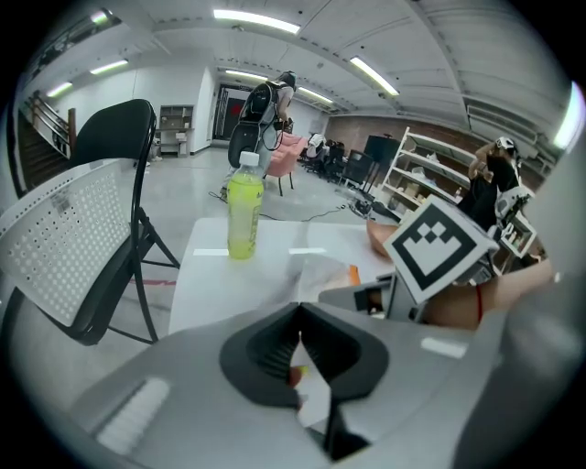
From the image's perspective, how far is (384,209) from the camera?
2662 millimetres

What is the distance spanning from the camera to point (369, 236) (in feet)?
1.59

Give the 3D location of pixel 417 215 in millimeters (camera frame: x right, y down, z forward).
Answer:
(110, -17, 102)

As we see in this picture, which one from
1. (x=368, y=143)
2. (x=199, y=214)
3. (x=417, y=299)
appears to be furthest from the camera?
(x=368, y=143)

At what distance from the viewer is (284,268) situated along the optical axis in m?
0.32

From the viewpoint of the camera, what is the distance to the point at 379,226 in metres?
0.55

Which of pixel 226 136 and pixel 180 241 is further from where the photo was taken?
pixel 226 136

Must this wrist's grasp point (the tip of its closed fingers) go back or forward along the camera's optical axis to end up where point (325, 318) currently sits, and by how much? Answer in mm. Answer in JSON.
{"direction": "back", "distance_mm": 37}

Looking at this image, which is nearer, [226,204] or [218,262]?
[218,262]

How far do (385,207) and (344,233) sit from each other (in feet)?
9.48

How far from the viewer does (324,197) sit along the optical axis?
234.6cm

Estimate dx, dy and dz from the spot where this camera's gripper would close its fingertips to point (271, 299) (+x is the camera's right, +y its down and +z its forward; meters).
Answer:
(-0.058, 0.073, 0.138)

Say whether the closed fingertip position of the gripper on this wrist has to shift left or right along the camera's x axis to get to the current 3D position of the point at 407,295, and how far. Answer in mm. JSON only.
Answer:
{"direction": "right", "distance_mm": 84}

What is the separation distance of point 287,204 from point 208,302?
1535 millimetres

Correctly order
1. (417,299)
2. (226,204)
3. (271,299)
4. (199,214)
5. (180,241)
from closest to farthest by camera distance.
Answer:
(417,299), (271,299), (180,241), (199,214), (226,204)

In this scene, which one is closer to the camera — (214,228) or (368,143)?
(214,228)

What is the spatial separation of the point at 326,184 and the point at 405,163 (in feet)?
6.93

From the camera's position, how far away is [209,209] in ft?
3.80

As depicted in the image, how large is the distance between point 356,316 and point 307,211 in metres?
1.63

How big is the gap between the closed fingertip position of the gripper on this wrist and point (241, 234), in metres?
0.19

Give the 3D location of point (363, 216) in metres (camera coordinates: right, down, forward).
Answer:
(1.039, -0.278, 2.062)

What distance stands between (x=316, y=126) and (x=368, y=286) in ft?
21.27

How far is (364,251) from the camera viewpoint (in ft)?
1.57

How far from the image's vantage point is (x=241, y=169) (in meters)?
0.20

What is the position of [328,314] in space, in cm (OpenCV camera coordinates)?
(1.9, 4.9, 7.6)

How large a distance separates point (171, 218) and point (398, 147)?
428.1 cm

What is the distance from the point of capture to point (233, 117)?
4.51 metres
